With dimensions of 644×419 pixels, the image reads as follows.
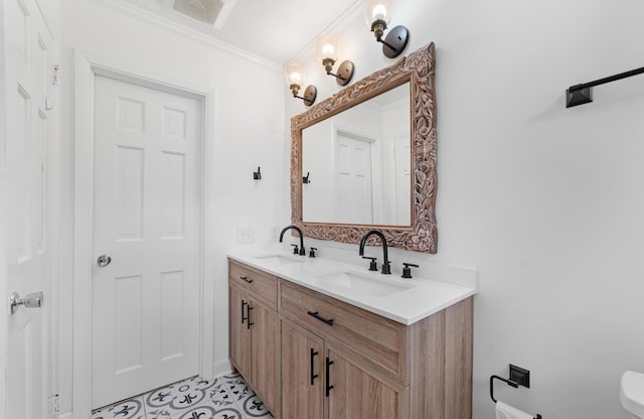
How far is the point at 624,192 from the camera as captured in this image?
855mm

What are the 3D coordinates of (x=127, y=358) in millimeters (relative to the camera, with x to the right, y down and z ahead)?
(-1261, 961, 1805)

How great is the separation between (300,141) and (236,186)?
0.61 m

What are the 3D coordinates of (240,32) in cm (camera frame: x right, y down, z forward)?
(-57, -124, 195)

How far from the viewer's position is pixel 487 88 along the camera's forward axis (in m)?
1.16

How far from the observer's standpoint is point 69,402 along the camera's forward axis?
1.57 meters

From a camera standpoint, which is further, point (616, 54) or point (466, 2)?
point (466, 2)

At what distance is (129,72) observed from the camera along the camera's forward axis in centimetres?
173

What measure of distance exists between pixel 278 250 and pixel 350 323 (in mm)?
1315

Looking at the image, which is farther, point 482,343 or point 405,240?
point 405,240

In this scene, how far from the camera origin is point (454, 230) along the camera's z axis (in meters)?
1.26

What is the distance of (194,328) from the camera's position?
2.03m

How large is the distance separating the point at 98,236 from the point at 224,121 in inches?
44.0

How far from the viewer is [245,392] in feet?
6.11

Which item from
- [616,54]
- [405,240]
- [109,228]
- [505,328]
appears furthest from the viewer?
[109,228]

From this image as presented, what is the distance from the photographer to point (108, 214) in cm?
173

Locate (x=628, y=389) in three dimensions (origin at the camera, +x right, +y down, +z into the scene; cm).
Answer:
(79, 46, 72)

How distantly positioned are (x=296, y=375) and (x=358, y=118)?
146 centimetres

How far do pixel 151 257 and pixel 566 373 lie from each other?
7.23 ft

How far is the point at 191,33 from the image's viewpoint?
1959 millimetres

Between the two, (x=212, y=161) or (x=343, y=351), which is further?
(x=212, y=161)

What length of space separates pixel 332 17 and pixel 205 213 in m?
1.57

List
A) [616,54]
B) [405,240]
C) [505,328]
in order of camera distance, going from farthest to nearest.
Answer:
1. [405,240]
2. [505,328]
3. [616,54]
